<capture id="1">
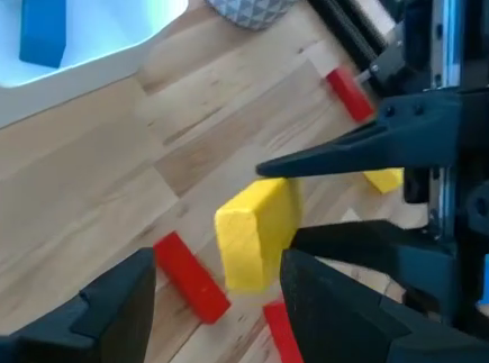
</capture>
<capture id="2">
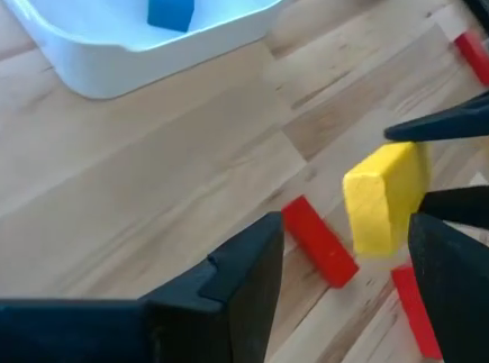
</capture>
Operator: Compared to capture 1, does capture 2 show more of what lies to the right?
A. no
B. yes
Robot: A
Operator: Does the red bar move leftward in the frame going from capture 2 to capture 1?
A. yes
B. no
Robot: A
